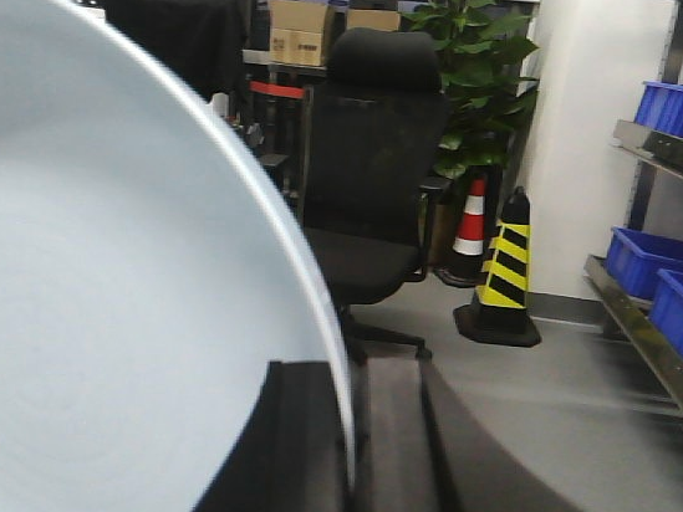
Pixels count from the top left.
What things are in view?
There is a large pale round object up close, an office chair, two cones, a leafy plant, cardboard boxes and shelves with bins.
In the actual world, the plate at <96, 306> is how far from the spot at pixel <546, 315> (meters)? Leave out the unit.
2.76
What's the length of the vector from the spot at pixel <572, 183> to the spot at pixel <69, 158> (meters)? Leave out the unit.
2.61
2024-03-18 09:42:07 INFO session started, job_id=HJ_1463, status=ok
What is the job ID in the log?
The job ID is HJ_1463.
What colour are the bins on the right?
Blue
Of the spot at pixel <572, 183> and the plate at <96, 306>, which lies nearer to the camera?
plate at <96, 306>
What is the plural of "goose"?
Geese
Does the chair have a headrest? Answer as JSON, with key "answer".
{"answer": "yes"}
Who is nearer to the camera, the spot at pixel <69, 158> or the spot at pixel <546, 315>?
spot at pixel <69, 158>
